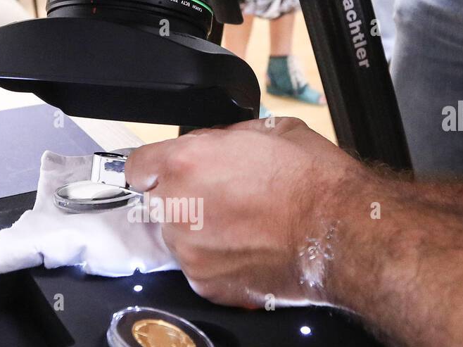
> What is the true 3D distance from the gold coin located at column 164, row 339 to the surface at column 235, row 213?
about 8.3cm
> What is the true 3D distance from the white cloth located at column 79, row 231 to the surface at column 76, row 285?
about 3.1cm
> What is the true 3D distance from the surface at column 454, row 255 to the surface at column 281, row 263?
about 9.1cm
> camera to the white cloth distance pls
about 57.7cm
> From where this photo was taken, how far away is the gold coin?
about 51.7cm
> Looking at this photo, what's the depth of the surface at column 235, row 213?
about 55.6cm
